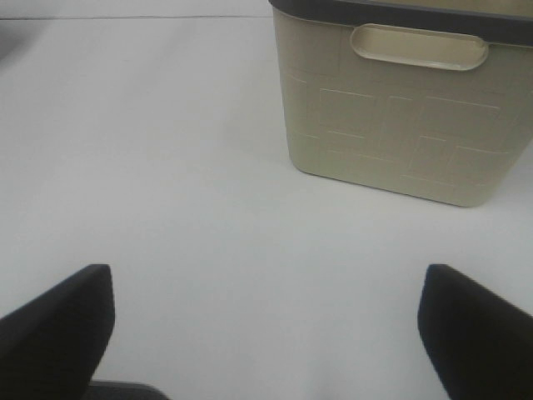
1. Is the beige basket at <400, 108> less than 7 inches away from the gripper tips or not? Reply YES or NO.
NO
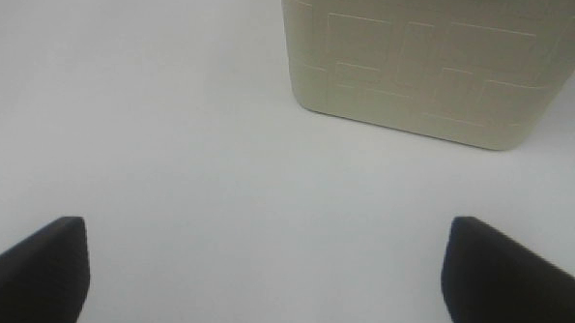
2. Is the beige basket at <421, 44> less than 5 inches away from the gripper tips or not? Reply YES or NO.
NO
